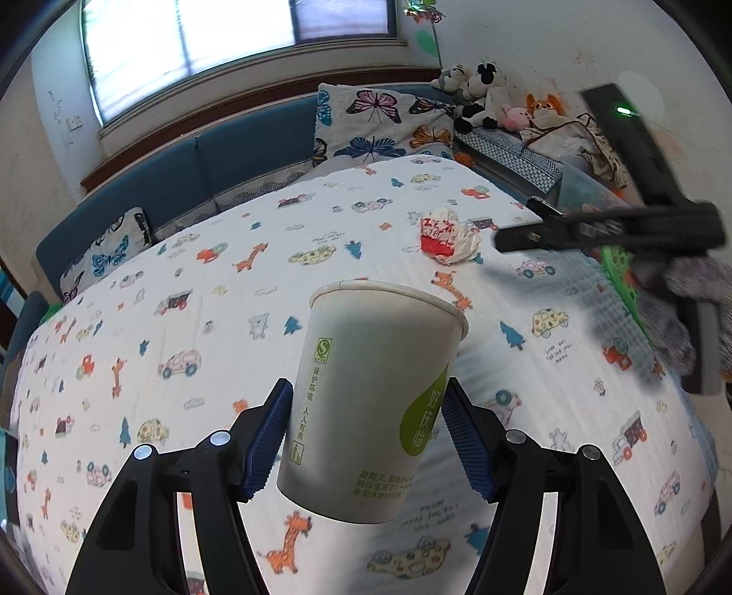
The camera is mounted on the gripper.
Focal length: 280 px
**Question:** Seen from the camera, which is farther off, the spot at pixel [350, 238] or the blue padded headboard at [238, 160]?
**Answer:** the blue padded headboard at [238, 160]

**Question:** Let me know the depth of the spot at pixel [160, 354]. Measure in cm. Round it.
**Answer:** 23 cm

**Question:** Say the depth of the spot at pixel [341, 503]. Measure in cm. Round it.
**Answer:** 8 cm

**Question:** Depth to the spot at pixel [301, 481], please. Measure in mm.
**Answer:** 83 mm

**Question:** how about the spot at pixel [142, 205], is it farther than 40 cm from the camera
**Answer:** yep

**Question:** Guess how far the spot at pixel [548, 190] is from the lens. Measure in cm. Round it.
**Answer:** 74 cm

